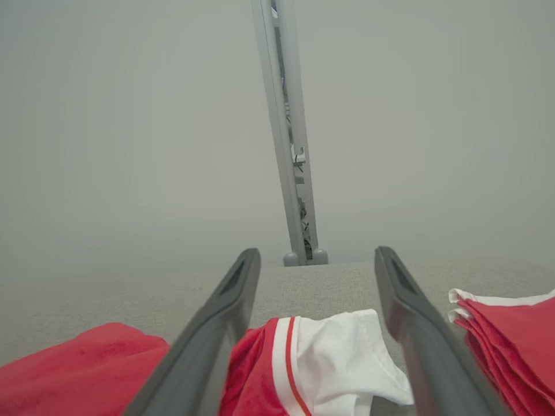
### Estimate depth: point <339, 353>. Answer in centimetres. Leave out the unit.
19.0

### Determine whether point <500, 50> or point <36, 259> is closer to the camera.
point <500, 50>

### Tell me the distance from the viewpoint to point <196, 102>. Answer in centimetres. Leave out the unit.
65.8

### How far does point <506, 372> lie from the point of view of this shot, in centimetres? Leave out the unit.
16.4

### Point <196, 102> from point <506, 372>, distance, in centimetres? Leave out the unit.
68.1

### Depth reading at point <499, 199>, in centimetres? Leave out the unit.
61.3

